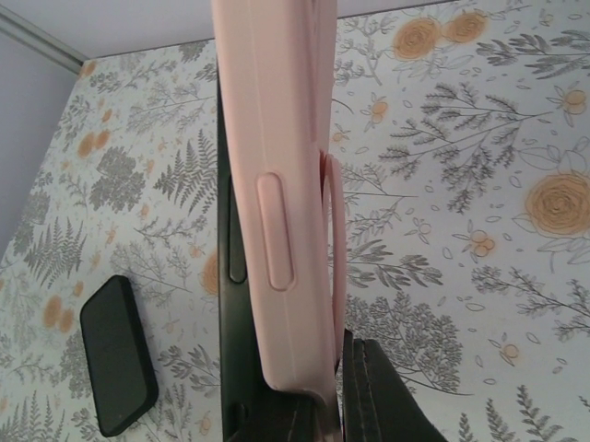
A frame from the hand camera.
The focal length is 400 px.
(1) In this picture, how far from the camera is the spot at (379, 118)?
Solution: 31.8 cm
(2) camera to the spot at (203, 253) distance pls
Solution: 39.3 cm
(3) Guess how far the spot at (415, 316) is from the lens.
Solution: 25.7 cm
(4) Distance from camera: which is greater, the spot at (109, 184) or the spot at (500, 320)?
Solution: the spot at (109, 184)
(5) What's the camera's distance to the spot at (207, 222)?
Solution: 40.3 cm
